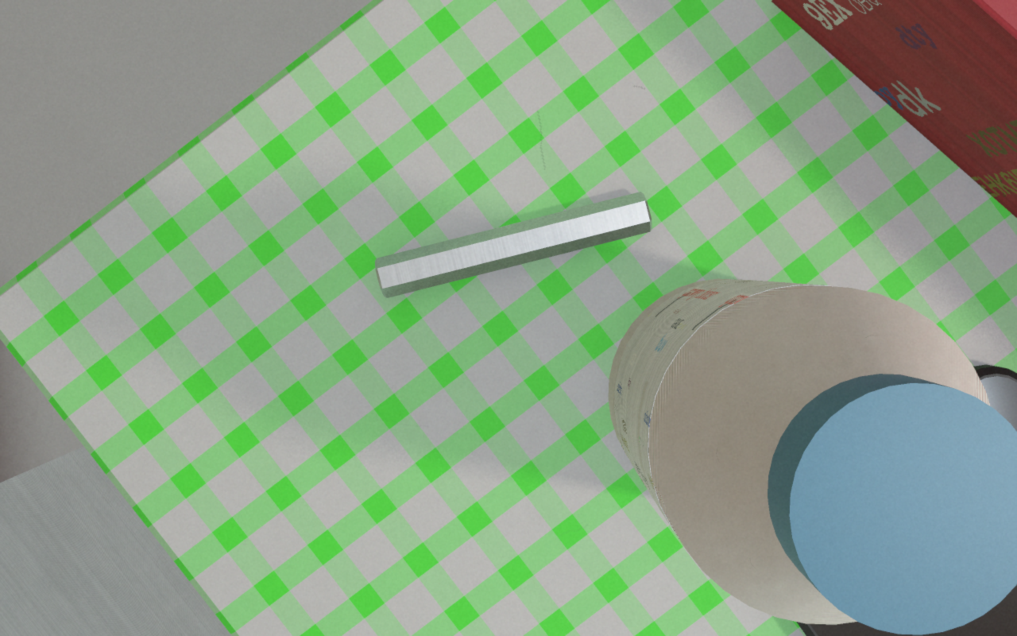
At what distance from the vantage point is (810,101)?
28.9 centimetres

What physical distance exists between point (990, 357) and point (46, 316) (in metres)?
0.21

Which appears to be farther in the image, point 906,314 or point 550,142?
point 550,142

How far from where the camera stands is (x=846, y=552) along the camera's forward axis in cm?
15.4

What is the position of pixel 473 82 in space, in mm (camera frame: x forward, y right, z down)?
(289, -8, -52)

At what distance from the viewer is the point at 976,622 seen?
0.29m

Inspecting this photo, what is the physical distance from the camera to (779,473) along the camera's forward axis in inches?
6.36

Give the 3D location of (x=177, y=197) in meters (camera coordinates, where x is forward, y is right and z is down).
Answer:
(0.290, -0.074, -0.027)

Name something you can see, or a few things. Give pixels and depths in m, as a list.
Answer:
- bottle [821,453]: 0.154 m

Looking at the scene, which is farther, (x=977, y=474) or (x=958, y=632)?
(x=958, y=632)

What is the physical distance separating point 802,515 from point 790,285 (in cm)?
6.3

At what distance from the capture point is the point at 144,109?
44.14 inches

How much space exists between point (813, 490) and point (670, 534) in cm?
14.2

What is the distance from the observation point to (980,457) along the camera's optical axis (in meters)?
0.15

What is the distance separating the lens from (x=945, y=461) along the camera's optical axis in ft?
0.50

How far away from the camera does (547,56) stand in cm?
28.9

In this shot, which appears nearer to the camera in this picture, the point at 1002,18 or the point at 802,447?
the point at 802,447

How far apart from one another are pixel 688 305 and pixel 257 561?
11.8cm
